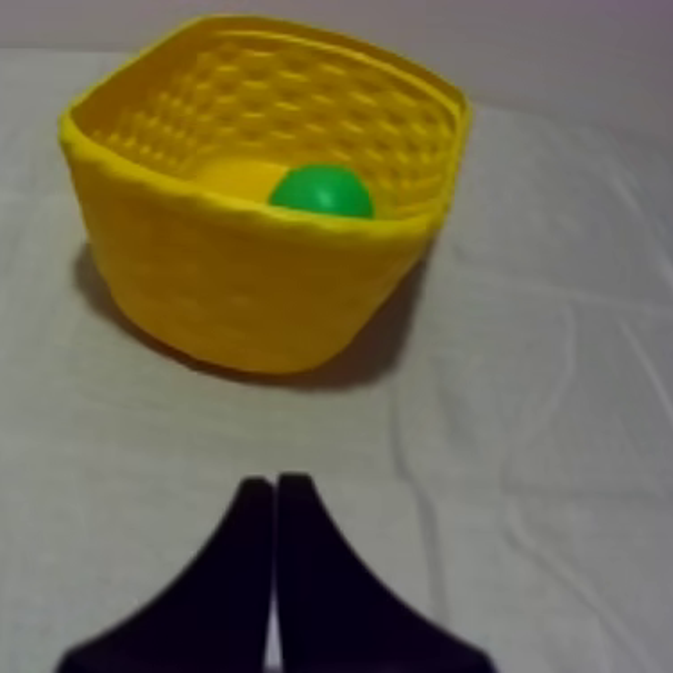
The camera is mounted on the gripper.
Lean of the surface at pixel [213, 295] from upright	6°
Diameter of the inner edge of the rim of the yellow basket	21.6cm
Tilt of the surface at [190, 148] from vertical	18°
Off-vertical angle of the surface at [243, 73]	6°
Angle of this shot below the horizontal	44°
